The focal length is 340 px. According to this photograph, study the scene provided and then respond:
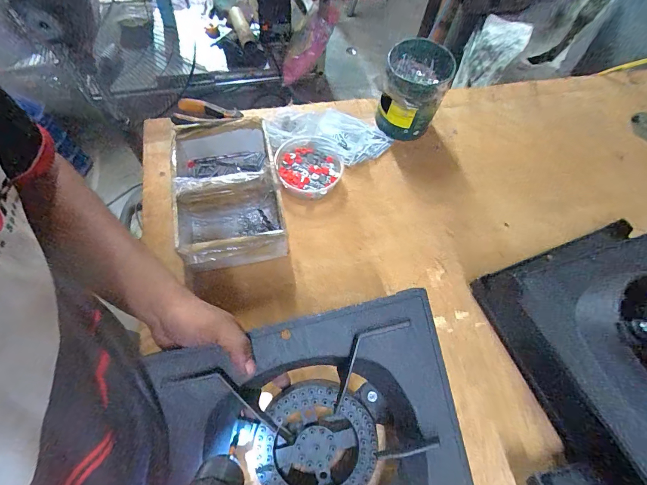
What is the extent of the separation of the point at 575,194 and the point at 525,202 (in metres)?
0.096

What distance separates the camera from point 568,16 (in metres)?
0.985

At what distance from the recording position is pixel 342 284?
52.0 cm

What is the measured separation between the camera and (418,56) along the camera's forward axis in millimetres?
589

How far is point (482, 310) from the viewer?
0.500m

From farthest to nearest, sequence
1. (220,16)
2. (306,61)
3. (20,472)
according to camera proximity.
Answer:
(220,16), (306,61), (20,472)

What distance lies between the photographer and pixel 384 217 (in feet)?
1.846

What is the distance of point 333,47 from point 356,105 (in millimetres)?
1529

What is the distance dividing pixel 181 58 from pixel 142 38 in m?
0.228

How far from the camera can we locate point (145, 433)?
294mm

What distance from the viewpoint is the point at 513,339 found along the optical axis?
0.453m

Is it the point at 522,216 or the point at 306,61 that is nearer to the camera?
the point at 522,216

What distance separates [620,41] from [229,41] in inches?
55.57

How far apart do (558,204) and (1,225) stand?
720 millimetres

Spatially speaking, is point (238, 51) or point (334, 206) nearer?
point (334, 206)

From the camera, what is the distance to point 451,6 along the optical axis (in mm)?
1228

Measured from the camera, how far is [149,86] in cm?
144.9

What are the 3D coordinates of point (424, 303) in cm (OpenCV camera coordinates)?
(10.3, 6.3, 34.3)

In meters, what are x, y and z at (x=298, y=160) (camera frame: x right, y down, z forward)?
(-0.044, -0.144, 0.590)

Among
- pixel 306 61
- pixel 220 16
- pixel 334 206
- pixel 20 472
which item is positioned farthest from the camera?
pixel 220 16

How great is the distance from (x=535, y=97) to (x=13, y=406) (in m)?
0.900

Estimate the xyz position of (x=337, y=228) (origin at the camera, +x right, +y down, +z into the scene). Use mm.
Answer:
(23, -23, 554)

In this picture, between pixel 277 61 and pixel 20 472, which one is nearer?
pixel 20 472
